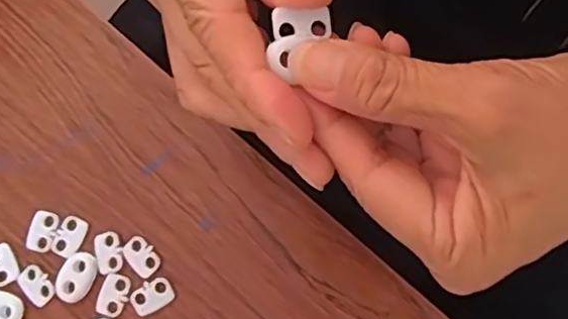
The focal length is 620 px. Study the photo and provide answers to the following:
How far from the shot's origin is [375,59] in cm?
18.0

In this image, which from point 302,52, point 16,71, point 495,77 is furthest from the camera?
point 16,71

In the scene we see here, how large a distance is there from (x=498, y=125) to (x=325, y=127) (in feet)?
0.18

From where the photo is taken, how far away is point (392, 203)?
0.19 m

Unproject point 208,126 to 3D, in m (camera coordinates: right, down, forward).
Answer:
(-0.037, -0.016, 0.304)

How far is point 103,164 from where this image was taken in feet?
1.01

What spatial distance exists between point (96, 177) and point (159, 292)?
6.4 centimetres

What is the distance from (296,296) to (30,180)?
0.459 ft

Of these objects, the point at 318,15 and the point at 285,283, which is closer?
the point at 318,15

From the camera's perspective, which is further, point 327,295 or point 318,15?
point 327,295

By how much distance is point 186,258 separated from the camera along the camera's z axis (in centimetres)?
29.2

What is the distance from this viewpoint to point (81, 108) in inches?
12.33

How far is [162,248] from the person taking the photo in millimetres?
294

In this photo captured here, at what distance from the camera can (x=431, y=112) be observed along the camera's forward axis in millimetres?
170

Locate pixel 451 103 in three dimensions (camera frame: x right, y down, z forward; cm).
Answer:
(4.6, -1.5, 16.7)

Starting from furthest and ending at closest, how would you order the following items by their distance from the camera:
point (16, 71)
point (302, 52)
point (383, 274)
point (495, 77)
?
point (16, 71), point (383, 274), point (302, 52), point (495, 77)

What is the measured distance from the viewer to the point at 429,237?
0.18 meters

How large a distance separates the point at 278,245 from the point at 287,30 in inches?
5.00

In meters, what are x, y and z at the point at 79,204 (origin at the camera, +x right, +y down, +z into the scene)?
(-0.097, 0.021, 0.304)

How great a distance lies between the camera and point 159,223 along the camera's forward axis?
0.30 m

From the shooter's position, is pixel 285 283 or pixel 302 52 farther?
pixel 285 283

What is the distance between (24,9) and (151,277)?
155 millimetres
